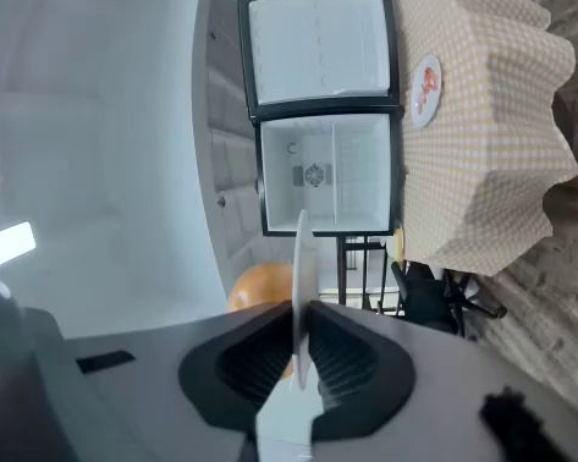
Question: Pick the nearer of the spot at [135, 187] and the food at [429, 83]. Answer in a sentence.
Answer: The nearer one is the food at [429, 83].

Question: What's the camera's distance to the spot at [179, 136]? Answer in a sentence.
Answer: The camera is 1441mm from the spot at [179, 136].

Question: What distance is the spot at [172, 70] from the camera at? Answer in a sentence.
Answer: The spot at [172, 70] sits about 1239mm away.

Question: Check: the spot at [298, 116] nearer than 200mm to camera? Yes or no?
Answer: No.

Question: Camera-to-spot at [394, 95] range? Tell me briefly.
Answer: About 385mm from the camera.

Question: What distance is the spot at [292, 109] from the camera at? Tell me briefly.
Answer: About 460mm.

